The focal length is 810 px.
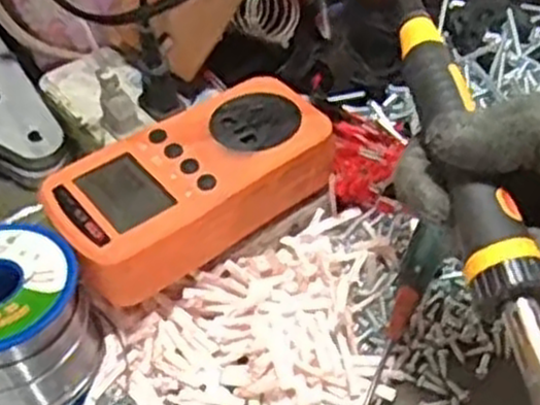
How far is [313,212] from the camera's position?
1.290 feet

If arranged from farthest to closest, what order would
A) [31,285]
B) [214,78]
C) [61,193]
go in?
[214,78], [61,193], [31,285]

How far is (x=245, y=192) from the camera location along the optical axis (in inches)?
13.86

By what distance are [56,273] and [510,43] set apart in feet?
0.97

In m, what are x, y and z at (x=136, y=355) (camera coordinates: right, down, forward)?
(-0.059, 0.068, 0.358)

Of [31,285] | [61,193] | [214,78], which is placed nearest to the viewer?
[31,285]

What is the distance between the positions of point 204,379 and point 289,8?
0.21 meters

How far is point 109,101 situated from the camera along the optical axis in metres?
0.43

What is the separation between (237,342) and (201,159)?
8.3 cm

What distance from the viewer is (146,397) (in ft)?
1.13

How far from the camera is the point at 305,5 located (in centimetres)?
50.2

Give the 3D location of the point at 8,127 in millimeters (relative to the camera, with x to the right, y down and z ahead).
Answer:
(-142, -40, 460)

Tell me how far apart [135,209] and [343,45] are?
19.2 cm

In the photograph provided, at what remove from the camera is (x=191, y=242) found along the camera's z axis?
1.142 ft

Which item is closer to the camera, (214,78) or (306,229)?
(306,229)

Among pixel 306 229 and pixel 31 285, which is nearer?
pixel 31 285

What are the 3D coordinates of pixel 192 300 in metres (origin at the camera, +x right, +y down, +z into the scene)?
(-0.035, 0.045, 0.366)

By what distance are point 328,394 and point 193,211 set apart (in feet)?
0.32

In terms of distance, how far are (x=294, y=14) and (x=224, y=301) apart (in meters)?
0.17

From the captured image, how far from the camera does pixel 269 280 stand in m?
0.37

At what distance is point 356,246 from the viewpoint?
15.00 inches

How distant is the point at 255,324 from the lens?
0.36 metres
